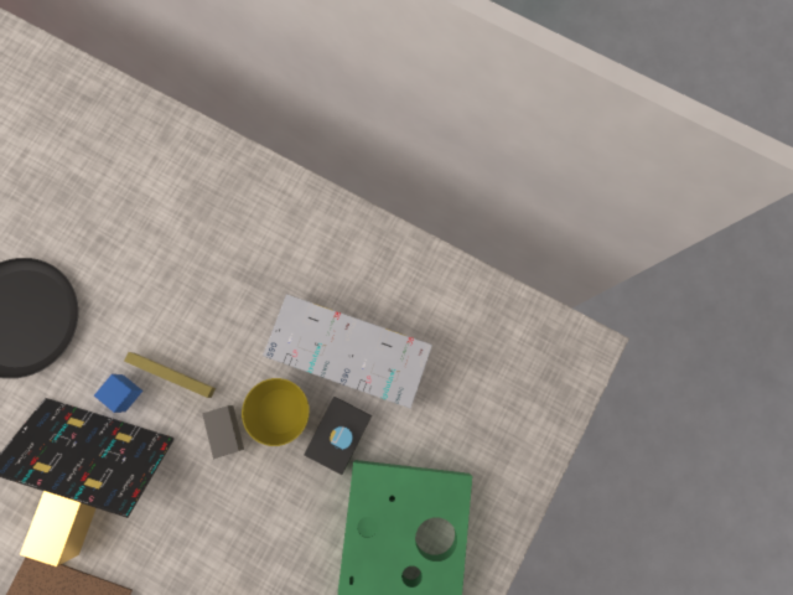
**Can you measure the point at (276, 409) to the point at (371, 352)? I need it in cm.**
14.4

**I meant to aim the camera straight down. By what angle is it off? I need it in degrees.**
10

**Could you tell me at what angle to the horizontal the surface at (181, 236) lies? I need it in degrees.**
0

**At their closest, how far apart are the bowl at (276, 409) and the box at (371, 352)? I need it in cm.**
1.7

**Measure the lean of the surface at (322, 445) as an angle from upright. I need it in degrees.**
90

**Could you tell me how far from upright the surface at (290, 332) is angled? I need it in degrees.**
90

